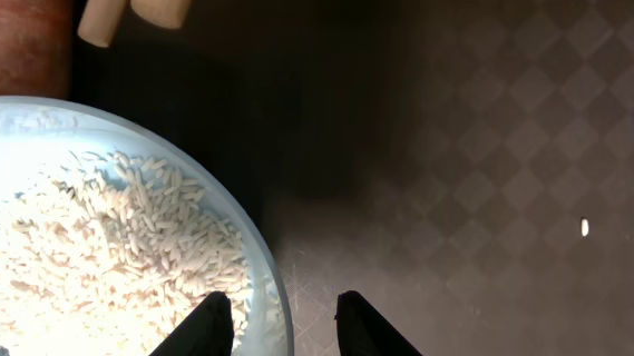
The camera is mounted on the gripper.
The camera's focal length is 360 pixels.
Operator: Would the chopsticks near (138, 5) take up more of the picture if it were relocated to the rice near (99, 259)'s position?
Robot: no
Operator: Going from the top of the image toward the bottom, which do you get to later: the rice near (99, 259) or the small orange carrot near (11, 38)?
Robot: the rice
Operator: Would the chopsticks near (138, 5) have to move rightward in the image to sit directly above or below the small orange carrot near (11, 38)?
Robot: no
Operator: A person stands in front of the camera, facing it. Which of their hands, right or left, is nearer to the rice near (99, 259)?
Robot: right
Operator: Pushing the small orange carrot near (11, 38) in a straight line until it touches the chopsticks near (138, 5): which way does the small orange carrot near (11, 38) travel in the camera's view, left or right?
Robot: right
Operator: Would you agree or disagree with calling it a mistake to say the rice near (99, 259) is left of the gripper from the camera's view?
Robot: disagree
